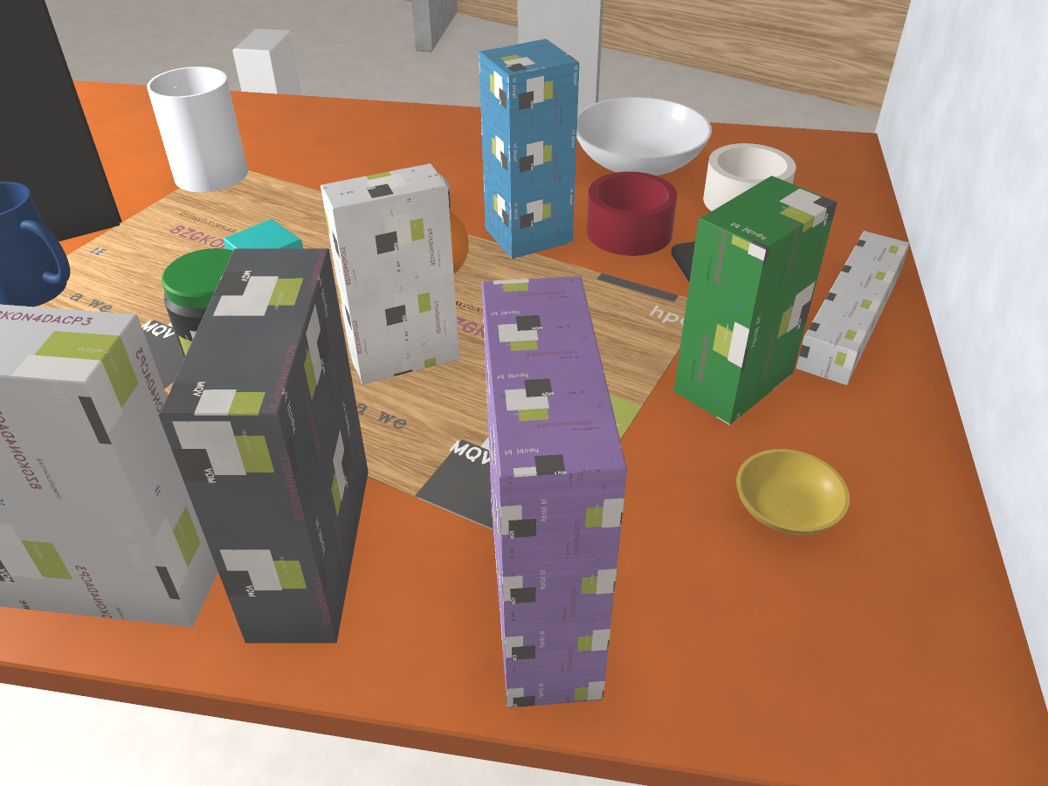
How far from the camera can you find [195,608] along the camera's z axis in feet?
1.956

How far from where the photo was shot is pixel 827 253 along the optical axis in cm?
93.2

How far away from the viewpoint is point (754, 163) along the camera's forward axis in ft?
3.354

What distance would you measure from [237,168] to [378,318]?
42.2 cm

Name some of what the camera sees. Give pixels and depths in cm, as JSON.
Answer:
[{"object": "box", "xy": [273, 443], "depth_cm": 46.0}]

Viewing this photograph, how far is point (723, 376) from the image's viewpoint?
71.6cm

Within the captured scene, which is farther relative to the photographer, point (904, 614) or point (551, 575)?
point (904, 614)

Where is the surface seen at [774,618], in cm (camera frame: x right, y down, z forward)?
(16.9, 15.2, 59.8)

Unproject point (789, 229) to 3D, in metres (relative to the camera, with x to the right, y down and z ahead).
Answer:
(0.192, -0.119, 0.643)

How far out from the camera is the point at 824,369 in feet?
2.549

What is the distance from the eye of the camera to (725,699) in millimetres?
554

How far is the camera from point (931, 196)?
0.888m

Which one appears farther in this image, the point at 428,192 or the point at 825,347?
the point at 825,347

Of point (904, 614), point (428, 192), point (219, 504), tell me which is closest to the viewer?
point (219, 504)

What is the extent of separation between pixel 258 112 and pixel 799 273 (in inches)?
32.21

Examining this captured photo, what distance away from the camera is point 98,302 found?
34.28 inches

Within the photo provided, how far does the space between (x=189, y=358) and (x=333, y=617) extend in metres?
0.196

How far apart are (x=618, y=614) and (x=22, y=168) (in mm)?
742
